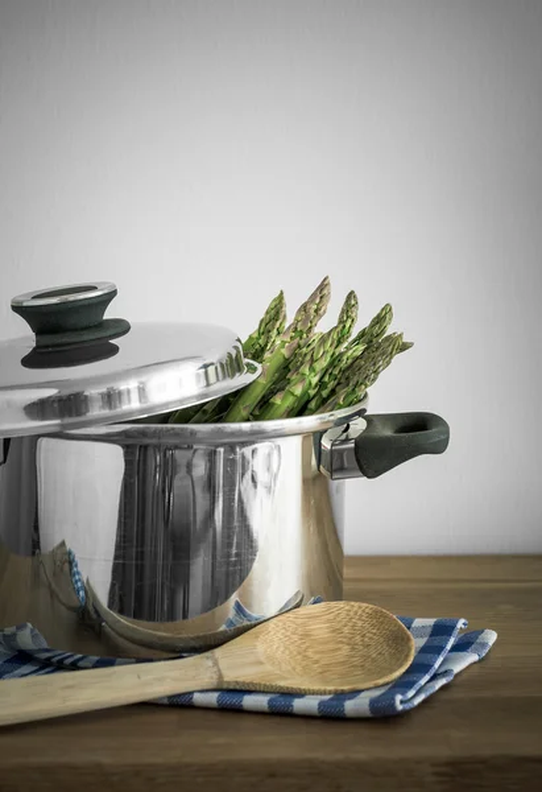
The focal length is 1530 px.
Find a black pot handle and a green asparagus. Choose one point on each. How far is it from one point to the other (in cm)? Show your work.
Black pot handle: at (70, 314), depth ≈ 82.6 cm
Green asparagus: at (282, 353), depth ≈ 90.2 cm
Gap across the image ≈ 11.6 cm
Depth gap = 90.2 − 82.6 = 7.6 cm
Total distance = √(gap across the image² + depth gap²) = √(11.6² + 7.6²) = 13.9 cm
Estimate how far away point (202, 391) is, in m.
0.804
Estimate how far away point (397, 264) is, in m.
1.079
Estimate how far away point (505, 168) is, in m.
1.075
